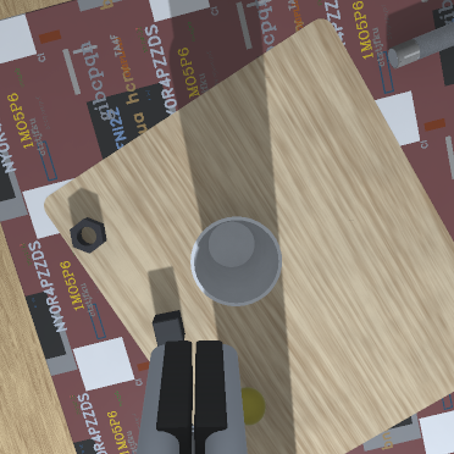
Give me the side offset to the nut, measured from the fingertips. Measure in inches.
Answer: left by 5.0
Forward gap along the tool axis between gripper tips and the cup (inches)?
Answer: 12.7
how much sideways and how much vertical for the gripper to target the battery
Measure in inches.
Answer: right by 8.7, up by 1.9
